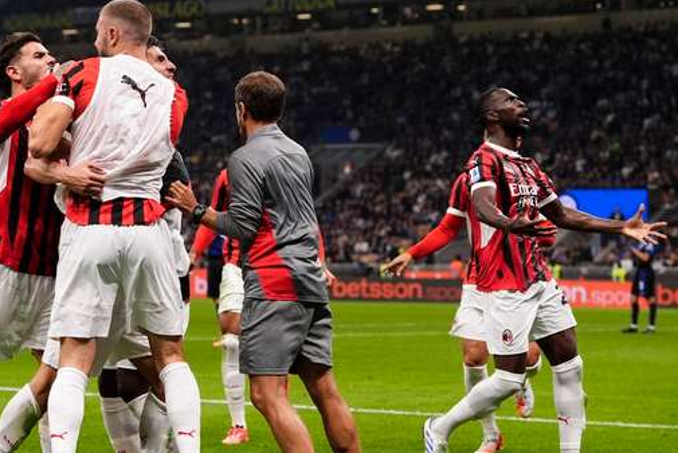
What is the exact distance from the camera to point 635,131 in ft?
172

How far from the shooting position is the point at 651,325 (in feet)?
99.2

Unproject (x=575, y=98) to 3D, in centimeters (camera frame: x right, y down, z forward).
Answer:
(839, -454, 5607)

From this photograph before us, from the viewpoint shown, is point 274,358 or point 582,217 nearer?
point 274,358

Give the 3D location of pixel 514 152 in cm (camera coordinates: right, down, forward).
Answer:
(118, -50, 1060)

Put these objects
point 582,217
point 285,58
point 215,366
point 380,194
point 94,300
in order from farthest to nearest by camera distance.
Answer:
point 285,58 → point 380,194 → point 215,366 → point 582,217 → point 94,300

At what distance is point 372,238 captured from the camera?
51.5m

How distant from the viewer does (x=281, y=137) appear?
28.7 feet

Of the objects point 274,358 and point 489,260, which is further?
point 489,260

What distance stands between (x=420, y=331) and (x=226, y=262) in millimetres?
17334

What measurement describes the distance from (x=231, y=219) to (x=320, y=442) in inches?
173

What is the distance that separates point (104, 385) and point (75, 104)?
5.83 ft

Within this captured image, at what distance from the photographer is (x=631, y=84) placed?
55714mm

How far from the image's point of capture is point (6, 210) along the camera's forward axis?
28.4 feet

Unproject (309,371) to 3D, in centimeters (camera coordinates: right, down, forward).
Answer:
(-16, 80, 866)

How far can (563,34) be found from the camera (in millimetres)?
61785

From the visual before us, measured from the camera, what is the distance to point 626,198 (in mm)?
48246

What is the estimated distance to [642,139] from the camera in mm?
51685

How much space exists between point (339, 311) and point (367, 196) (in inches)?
625

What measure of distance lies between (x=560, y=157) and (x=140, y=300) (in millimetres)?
45404

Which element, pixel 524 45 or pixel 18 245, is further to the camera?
pixel 524 45

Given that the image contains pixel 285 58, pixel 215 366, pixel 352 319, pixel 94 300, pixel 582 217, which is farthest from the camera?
pixel 285 58

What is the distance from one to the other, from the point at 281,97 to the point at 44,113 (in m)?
1.41
